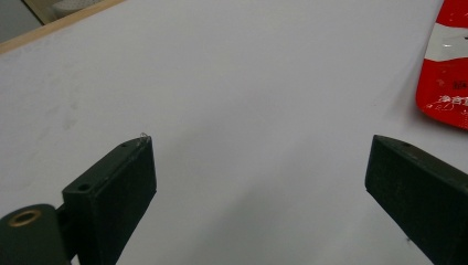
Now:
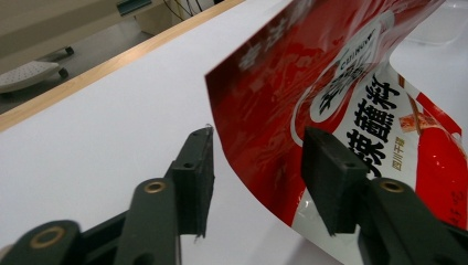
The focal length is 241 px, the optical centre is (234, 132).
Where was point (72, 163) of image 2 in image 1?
[147, 46]
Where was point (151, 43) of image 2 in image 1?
out of view
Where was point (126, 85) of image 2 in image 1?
out of view
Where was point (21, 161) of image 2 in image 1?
[104, 41]
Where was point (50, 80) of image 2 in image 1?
hidden
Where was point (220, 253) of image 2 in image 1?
[283, 127]
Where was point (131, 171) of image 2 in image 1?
[201, 57]
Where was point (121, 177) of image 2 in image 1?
[191, 60]
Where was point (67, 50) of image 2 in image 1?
out of view
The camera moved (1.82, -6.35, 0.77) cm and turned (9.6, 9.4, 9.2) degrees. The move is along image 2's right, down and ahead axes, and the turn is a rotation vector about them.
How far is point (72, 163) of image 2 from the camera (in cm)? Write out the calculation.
Match in image 1: (147, 46)
Lens distortion: small
Corrected for the turn = (147, 46) rotated by (-9.6, -9.4, -9.2) degrees = (94, 103)
Disparity in y = 103 - 163 = -60 px
Pixels from centre = 103 - 132 = -29 px
Depth = (focal length * move down - pixels from centre * move ahead) / disparity = (241 * (-6.35) - (-29) * 0.77) / (-60) = (-1530.35 - (-22.33)) / (-60) = -1508.02 / (-60) = 25.1 cm
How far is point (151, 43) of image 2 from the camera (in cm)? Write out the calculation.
Match in image 1: out of view, so can't triangulate
Depth by eye ~ 45.8 cm
